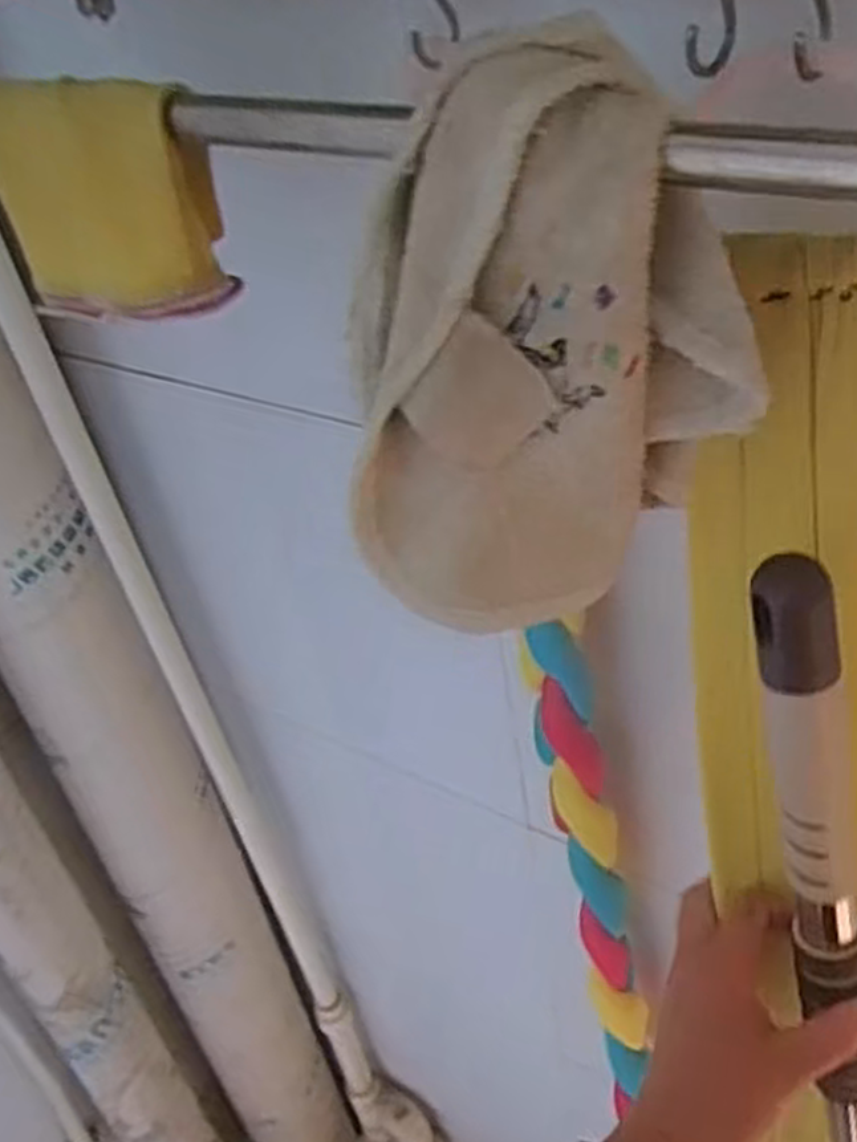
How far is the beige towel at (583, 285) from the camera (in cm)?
29.5
